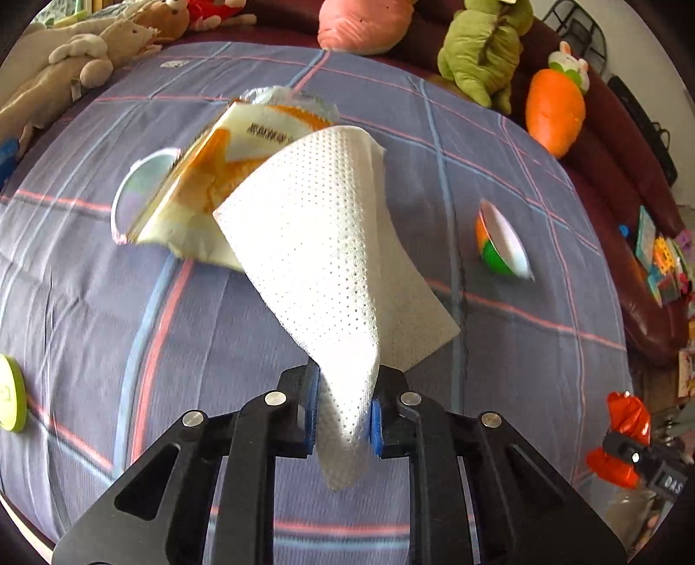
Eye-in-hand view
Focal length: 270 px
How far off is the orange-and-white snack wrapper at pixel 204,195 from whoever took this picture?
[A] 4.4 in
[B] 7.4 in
[A] 4.4 in
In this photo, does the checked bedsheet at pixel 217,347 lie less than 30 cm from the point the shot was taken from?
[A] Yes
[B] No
[A] Yes
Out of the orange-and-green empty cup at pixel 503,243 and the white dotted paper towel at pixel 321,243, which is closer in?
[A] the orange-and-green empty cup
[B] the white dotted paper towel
[B] the white dotted paper towel
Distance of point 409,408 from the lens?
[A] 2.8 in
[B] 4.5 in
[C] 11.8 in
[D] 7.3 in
[A] 2.8 in
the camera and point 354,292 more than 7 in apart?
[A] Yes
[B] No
[B] No
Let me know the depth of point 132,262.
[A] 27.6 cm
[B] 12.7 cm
[B] 12.7 cm
